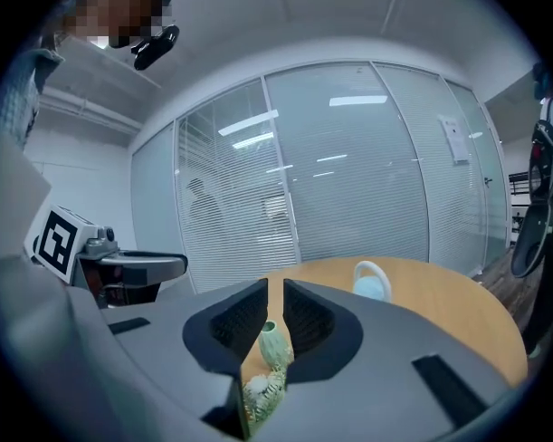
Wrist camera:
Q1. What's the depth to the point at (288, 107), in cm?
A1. 87.9 centimetres

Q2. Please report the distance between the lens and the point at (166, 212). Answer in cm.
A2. 121.5 centimetres

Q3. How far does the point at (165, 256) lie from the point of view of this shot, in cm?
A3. 14.2 centimetres

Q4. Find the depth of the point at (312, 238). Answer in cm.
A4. 92.9 centimetres

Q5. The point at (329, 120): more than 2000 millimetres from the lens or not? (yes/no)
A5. no

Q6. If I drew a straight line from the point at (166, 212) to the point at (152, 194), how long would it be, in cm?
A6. 37.8 centimetres

